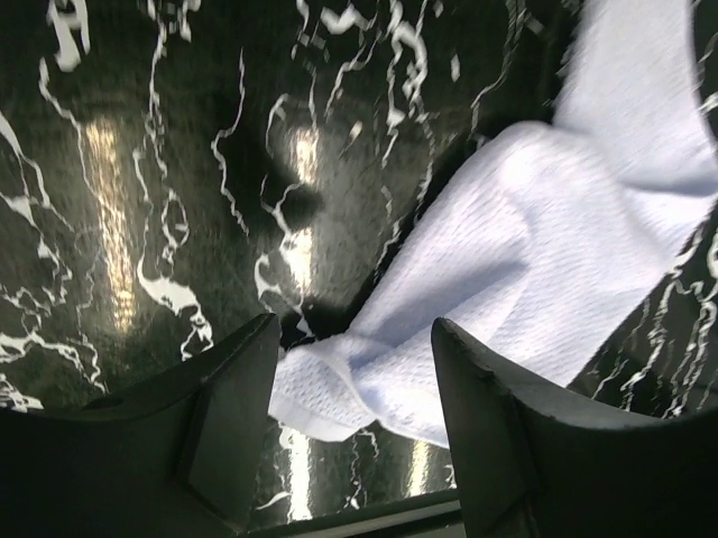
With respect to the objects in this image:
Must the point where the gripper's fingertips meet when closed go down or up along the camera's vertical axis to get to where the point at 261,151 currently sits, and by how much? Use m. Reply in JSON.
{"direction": "up", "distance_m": 0.076}

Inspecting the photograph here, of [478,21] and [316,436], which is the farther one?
[316,436]

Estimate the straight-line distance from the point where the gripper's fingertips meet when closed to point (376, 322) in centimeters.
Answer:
9.3

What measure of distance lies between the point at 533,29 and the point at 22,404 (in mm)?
319

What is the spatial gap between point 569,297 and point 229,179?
0.719 ft

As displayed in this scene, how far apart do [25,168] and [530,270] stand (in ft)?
0.827

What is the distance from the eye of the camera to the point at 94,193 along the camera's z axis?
0.190 m

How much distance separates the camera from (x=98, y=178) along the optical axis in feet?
0.618

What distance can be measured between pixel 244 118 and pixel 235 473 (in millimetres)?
153

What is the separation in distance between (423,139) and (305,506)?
0.248 metres

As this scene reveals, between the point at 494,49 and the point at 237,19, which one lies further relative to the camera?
the point at 494,49

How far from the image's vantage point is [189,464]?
76mm

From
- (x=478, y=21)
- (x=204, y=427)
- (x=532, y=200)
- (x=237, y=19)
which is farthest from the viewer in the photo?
(x=532, y=200)

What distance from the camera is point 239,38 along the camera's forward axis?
18.6cm

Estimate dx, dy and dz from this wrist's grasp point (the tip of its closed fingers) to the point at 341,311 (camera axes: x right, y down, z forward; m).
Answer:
(-0.009, 0.002, 0.100)

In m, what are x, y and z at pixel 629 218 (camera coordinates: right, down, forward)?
(0.166, -0.034, 0.266)

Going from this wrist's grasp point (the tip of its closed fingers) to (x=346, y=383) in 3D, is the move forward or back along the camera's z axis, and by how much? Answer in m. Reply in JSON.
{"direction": "forward", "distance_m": 0.082}

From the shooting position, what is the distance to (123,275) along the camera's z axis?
0.206 metres

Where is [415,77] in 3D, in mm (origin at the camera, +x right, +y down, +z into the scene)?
(27, -96, 214)

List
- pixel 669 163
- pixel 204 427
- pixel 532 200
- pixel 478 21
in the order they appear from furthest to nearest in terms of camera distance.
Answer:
pixel 669 163 > pixel 532 200 > pixel 478 21 > pixel 204 427

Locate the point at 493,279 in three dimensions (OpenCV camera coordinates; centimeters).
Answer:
(7.5, 0.4, 24.8)

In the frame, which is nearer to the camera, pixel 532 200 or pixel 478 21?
pixel 478 21

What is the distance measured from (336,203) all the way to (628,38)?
188mm

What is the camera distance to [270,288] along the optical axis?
23.1 cm

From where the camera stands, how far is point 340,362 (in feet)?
0.732

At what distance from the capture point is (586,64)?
0.236m

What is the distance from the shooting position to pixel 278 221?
0.219 meters
